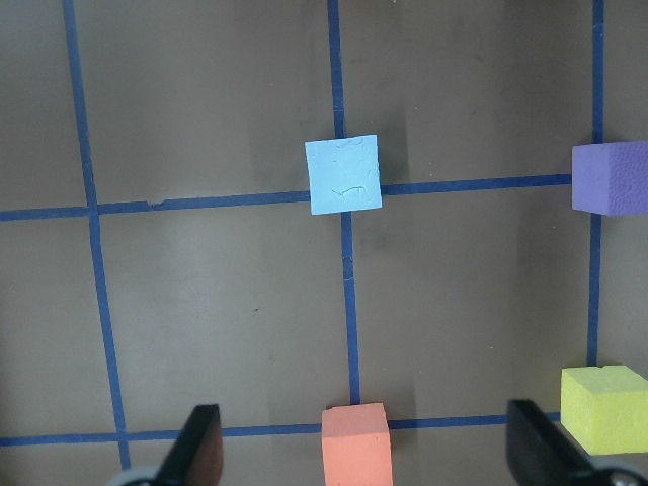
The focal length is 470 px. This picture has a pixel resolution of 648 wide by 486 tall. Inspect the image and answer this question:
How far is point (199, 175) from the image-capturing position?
446mm

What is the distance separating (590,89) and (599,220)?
120mm

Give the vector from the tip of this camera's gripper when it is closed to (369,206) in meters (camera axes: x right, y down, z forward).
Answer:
(0.024, -0.088, 0.228)

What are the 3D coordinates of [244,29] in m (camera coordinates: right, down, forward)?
(-0.074, -0.193, 0.425)

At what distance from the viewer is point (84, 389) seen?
0.482 meters

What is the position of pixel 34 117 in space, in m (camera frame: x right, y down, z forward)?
(-0.274, -0.118, 0.442)

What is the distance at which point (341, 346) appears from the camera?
46.8cm

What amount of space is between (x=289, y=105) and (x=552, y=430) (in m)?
0.370

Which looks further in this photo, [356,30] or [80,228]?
[80,228]

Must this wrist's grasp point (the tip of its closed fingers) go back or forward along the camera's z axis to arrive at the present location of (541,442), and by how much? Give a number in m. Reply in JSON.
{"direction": "back", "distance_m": 0.040}

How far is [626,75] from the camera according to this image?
1.386 feet

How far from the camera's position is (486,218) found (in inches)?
17.53

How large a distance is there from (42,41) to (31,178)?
0.128 m

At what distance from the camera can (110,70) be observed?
43.3cm

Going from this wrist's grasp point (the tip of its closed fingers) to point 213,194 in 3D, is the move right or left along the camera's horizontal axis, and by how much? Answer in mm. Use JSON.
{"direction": "left", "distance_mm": 119}

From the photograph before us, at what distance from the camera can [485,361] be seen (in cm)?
46.7

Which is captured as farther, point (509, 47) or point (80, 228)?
point (80, 228)

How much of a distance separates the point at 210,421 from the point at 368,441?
12.50 inches

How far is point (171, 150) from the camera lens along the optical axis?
443mm

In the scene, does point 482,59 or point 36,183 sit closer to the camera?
point 482,59

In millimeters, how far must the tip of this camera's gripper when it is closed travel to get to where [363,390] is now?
328

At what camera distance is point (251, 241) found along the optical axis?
0.454m

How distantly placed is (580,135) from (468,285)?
0.562 feet

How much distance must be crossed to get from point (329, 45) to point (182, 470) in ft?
1.289

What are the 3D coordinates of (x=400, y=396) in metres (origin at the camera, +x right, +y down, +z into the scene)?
(0.075, 0.155, 0.474)
